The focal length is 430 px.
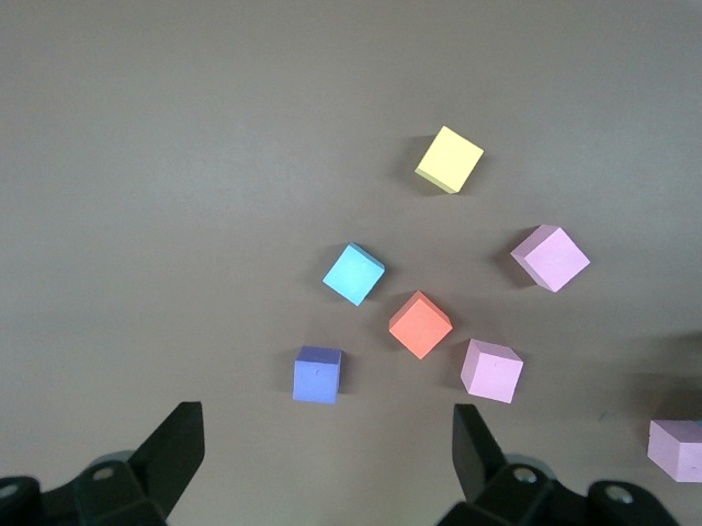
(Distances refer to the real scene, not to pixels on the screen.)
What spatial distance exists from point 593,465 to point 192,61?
84.6 cm

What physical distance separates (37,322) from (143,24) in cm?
48.1

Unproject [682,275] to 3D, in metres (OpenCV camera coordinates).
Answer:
(0.469, 0.011, 0.601)

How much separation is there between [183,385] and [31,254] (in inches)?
12.14

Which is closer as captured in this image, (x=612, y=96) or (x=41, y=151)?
(x=612, y=96)

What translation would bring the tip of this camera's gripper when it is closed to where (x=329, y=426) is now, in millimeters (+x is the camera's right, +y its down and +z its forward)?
(-29, 188, 502)

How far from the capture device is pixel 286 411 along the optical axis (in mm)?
667

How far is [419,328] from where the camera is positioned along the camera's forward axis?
0.571 metres

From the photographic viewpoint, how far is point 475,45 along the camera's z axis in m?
0.571

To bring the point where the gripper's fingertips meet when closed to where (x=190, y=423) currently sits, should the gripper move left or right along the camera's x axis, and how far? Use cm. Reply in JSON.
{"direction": "left", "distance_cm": 4.4}

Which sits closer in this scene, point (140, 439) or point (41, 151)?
point (41, 151)

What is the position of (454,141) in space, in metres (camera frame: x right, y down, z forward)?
(0.126, -0.158, 0.532)

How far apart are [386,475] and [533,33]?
2.232 feet

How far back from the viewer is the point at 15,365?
0.679m

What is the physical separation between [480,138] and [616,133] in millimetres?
184

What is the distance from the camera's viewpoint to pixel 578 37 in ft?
1.843

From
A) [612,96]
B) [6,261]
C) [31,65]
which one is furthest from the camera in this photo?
[6,261]

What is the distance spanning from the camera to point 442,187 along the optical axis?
0.585 metres

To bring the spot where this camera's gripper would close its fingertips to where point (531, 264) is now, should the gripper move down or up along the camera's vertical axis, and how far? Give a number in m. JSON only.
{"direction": "up", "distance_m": 0.066}

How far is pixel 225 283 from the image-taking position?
0.641 meters

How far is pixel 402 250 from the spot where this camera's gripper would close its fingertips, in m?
0.469

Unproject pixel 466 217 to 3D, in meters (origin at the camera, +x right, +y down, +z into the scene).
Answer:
(0.160, -0.072, 0.606)

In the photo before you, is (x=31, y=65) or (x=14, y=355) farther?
(x=14, y=355)

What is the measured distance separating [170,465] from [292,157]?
52.9cm

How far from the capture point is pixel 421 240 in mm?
614

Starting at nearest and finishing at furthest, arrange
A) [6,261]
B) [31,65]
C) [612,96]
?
[612,96]
[31,65]
[6,261]

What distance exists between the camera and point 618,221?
59.5 cm
